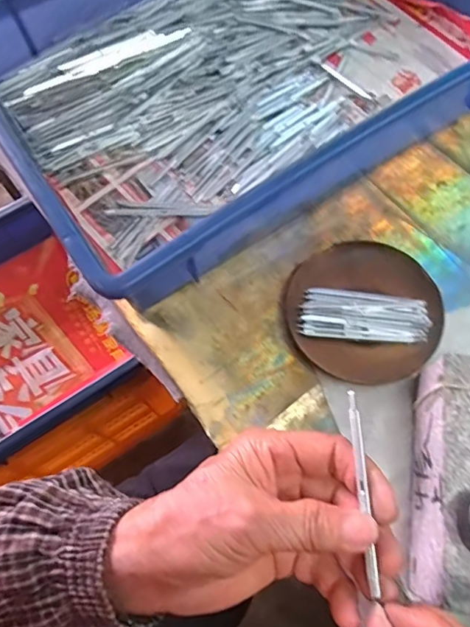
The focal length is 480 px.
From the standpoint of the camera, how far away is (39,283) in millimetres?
703

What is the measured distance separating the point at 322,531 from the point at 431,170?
0.34m

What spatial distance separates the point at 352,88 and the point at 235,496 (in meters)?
0.39

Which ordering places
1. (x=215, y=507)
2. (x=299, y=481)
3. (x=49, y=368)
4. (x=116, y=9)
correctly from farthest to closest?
(x=49, y=368) → (x=116, y=9) → (x=299, y=481) → (x=215, y=507)

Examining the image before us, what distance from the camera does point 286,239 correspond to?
1.330 feet

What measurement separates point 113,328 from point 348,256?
0.644 feet

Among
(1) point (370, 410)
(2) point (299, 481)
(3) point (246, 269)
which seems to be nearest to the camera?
(2) point (299, 481)

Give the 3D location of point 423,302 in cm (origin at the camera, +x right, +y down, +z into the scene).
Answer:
(14.6, -0.7, 36.1)

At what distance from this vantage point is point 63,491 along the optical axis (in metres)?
0.24

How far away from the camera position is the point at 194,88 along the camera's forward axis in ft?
1.45

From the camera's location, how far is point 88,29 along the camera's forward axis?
17.95 inches

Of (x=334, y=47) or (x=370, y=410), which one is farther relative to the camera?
(x=334, y=47)

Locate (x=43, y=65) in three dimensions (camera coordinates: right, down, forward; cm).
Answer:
(-16.4, -21.3, 45.1)

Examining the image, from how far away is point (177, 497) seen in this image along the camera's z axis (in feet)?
0.70

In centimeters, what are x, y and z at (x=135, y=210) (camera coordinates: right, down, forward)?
(-7.9, -8.1, 40.5)

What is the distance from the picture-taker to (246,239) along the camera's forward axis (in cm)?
38.4

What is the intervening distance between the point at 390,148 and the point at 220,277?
0.585 feet

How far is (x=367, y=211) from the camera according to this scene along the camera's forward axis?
411mm

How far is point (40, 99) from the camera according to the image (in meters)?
0.45

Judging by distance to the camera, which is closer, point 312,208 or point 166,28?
point 312,208

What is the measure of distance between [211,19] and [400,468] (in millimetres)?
422

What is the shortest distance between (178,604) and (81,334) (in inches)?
19.97

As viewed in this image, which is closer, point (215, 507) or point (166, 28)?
point (215, 507)
